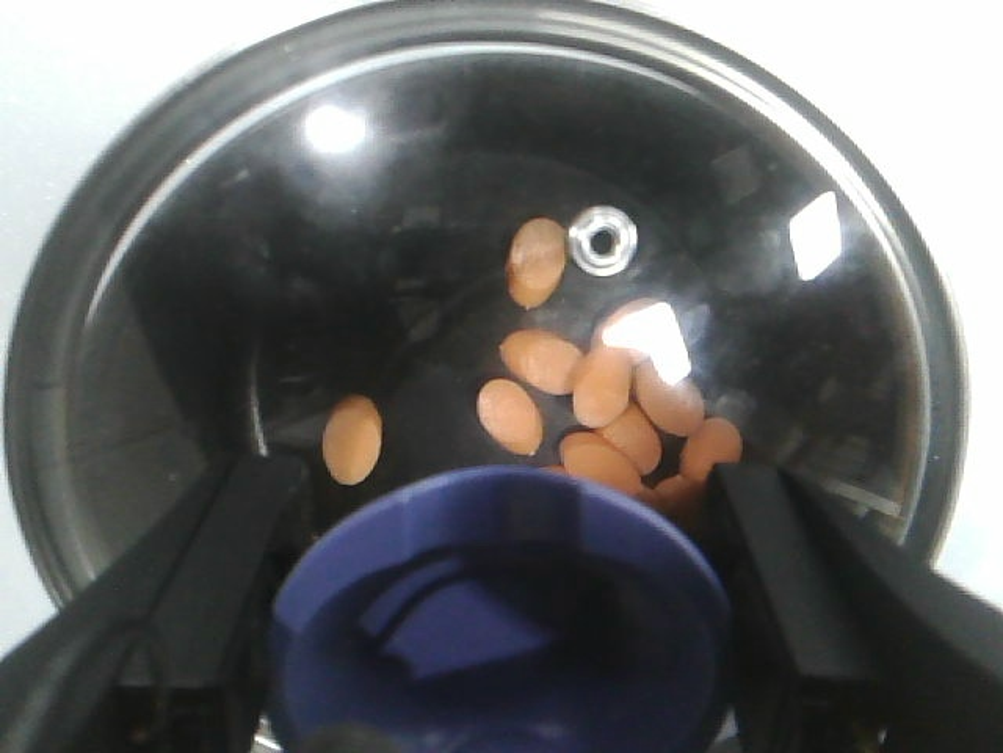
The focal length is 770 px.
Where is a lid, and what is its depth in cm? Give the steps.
Position in the image: (284, 250)
Edges: (23, 308), (929, 262)
Size in the image = √((929 − 23)² + (308 − 262)²) = 907 px
Real size ≈ 18.2 cm
Distance from the camera = focal length × real size / size in the image = 770 × 18.2 / 907 = 15.5 cm
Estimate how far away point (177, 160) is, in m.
0.151
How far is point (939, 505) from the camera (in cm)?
16.5
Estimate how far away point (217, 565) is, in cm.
8.4
